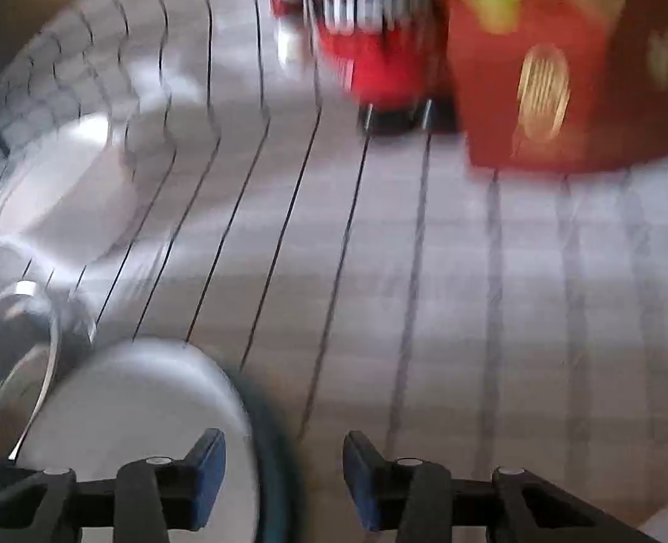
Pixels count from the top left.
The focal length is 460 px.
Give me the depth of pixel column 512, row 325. Pixel column 512, row 325 sits about 22.5 centimeters away.
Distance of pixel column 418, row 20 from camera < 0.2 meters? no
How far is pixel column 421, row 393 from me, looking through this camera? That's 21.7 centimeters.
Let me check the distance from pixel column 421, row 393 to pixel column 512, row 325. Roughly 5.9 centimeters in a straight line.
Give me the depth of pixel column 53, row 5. About 37.9 centimeters from the camera.
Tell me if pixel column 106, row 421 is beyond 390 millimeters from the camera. no
